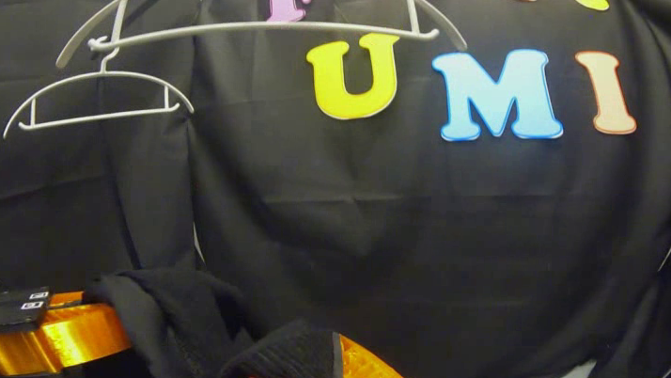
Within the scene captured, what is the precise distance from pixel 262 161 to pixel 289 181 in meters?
0.127

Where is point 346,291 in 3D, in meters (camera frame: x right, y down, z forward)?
(0.036, 0.364, 0.904)

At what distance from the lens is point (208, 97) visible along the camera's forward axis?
1.041 metres

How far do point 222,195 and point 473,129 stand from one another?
0.850m

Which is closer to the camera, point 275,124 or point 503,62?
point 503,62

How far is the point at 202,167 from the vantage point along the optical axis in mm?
1056

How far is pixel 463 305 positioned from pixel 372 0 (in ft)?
3.666

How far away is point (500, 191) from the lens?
29.00 inches

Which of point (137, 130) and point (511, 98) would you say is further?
point (137, 130)

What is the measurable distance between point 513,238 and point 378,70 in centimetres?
66.4

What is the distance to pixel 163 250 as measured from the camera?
1043 mm

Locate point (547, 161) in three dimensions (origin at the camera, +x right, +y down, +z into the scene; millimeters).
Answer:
(576, -97, 677)

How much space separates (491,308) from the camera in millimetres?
767

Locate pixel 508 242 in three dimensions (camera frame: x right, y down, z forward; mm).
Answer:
(489, 160, 739)

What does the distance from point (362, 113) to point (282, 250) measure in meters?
0.551

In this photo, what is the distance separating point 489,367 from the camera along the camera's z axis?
0.778 meters

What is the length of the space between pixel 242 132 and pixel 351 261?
1.994ft

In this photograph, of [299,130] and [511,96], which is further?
[299,130]

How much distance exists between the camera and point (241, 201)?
3.279 ft

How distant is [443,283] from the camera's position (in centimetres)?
81.2

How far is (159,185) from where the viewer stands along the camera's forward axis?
1057 millimetres
